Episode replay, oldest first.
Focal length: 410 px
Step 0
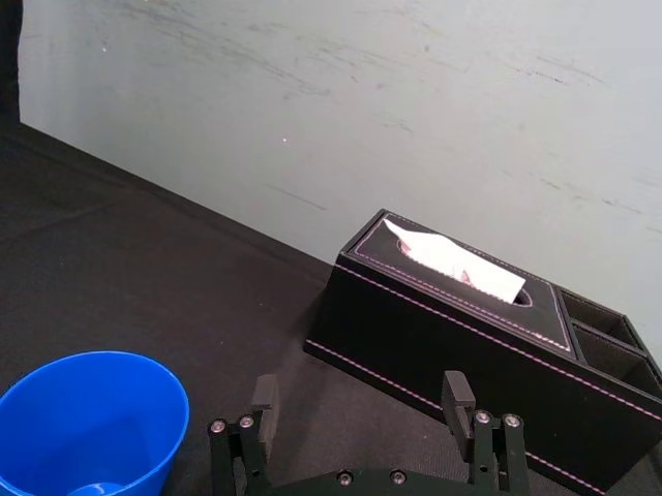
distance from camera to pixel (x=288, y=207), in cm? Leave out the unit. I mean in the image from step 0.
75.6

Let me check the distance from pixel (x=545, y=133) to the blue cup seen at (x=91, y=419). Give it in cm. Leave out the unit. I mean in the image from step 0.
62.0

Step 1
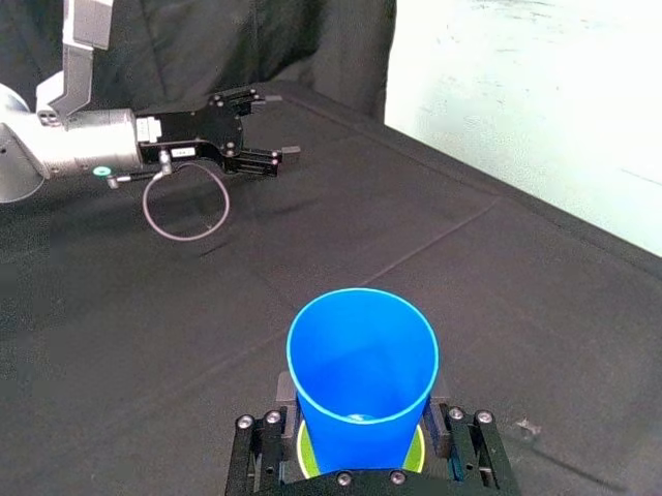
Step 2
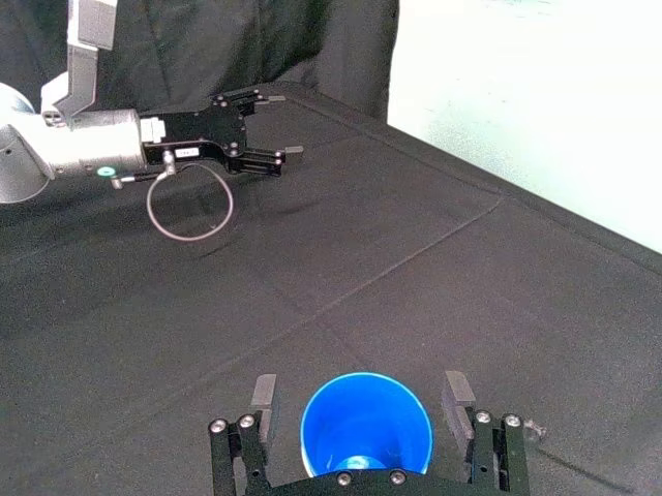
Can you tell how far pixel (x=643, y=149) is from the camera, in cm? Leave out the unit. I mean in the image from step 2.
63.2

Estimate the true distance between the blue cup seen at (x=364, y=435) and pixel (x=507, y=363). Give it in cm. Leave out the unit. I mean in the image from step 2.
15.5

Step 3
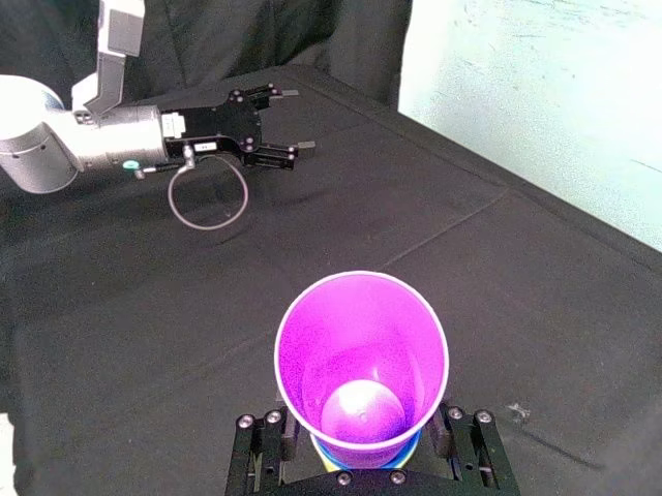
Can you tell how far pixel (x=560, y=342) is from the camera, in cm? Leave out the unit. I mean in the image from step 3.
36.7

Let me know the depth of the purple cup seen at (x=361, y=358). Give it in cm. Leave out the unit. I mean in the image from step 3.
18.9

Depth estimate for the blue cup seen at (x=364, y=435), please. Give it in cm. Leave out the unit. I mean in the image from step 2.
24.1

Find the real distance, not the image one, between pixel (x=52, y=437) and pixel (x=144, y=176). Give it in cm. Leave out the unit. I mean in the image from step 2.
25.0

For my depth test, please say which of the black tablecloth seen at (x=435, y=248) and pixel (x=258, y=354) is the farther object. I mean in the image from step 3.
black tablecloth seen at (x=435, y=248)

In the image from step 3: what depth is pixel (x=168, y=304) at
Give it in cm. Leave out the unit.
40.5

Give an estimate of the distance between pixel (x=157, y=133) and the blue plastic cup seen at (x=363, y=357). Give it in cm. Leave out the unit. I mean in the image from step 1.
30.7

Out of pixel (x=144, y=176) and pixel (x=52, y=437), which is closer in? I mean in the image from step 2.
pixel (x=52, y=437)

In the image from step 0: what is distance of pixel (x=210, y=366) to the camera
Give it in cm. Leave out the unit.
28.8

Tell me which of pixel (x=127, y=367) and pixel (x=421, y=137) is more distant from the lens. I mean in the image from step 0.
pixel (x=421, y=137)

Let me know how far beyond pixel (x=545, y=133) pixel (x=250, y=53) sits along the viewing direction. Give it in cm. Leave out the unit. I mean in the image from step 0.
9.9

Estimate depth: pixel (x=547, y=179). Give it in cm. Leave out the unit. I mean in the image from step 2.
78.5

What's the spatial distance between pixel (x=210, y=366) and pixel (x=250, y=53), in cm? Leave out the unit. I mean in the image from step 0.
57.1

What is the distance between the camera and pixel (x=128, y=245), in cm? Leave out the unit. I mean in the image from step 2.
45.4

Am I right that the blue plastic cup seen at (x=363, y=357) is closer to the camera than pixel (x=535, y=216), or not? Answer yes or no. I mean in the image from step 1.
yes

